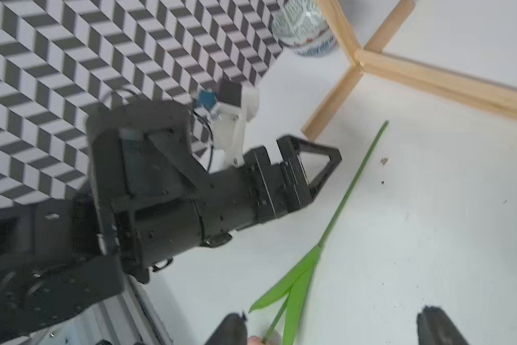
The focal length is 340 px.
(1) Please say distance from gripper finger tip until the flower stem at [321, 243].
(1) 319 mm (2) 224 mm
Solution: 1
